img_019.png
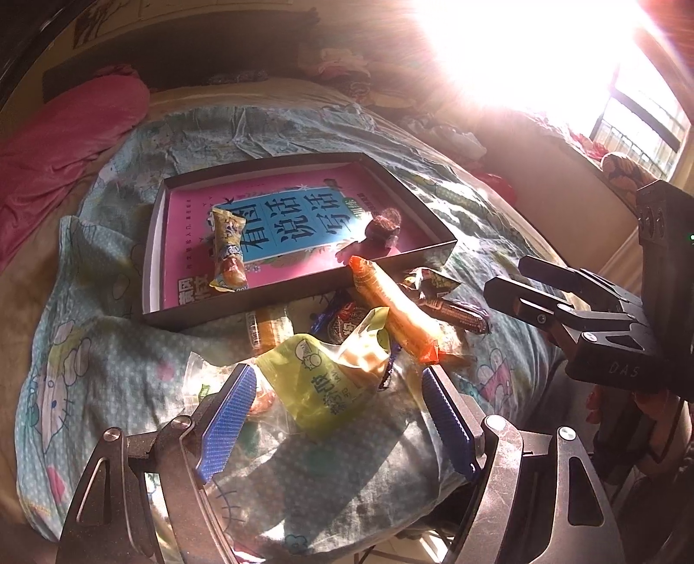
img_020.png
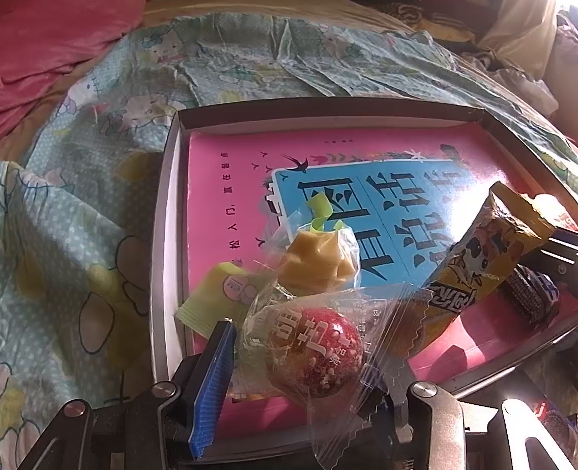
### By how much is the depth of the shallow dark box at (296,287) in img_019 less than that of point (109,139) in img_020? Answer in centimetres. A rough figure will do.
4 centimetres

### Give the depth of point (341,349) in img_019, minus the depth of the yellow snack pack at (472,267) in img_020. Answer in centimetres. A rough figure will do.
4 centimetres

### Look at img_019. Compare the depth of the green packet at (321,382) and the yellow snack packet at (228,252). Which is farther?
the yellow snack packet

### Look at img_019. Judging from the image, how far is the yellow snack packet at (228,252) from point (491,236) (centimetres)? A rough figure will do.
37 centimetres

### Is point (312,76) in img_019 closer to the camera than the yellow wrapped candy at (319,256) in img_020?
no

